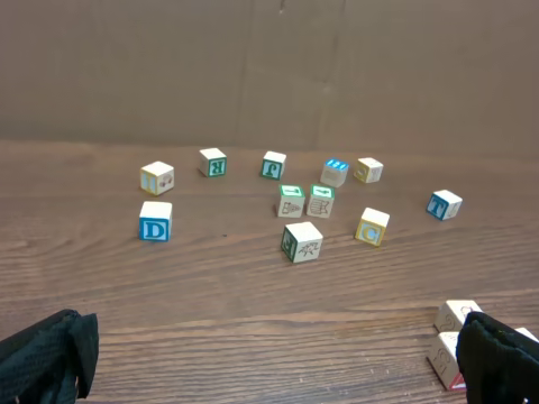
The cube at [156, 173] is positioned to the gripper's left.
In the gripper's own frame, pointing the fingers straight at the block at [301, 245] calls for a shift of 4 centimetres right and 13 centimetres down.
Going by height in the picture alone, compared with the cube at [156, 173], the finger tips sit lower.
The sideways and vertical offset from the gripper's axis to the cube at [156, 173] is 13 centimetres left and 9 centimetres down.
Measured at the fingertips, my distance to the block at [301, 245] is 28 centimetres.
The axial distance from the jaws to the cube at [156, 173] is 35 centimetres.
